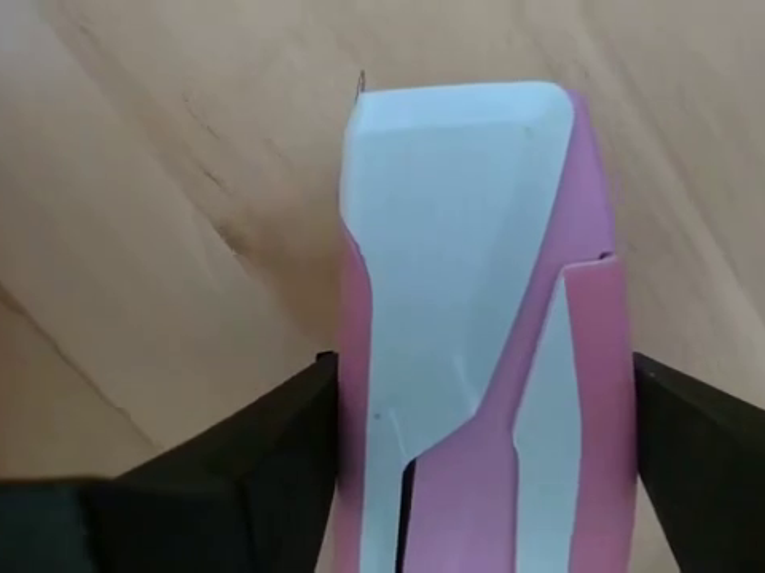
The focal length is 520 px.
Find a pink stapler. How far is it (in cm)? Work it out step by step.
Location: (488, 475)
Edges: (343, 327), (627, 327)
Size in pixels = 627 - 343 = 284 px
True size ~ 4.9 cm
Depth = focal length * true size / size in pixels = 520 * 4.9 / 284 = 9.0 cm
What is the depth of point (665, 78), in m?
0.120
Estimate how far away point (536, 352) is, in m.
0.088
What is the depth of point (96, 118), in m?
0.113
